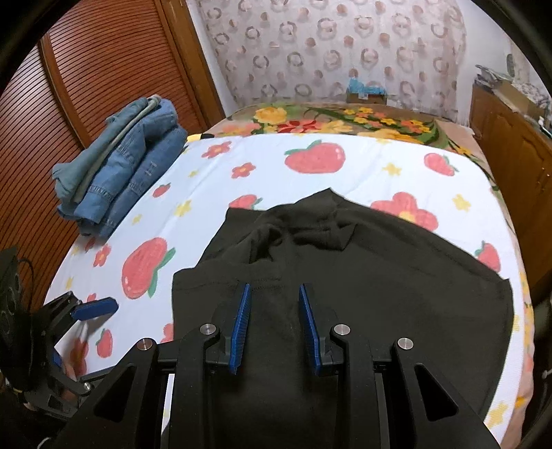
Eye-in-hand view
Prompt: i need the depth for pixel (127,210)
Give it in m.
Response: Relative to the camera, pixel (127,210) sits at a depth of 0.26 metres.

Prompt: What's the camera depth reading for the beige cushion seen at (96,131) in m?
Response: I can't find the beige cushion in this picture.

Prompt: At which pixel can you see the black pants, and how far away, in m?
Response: (362,283), 0.13 metres

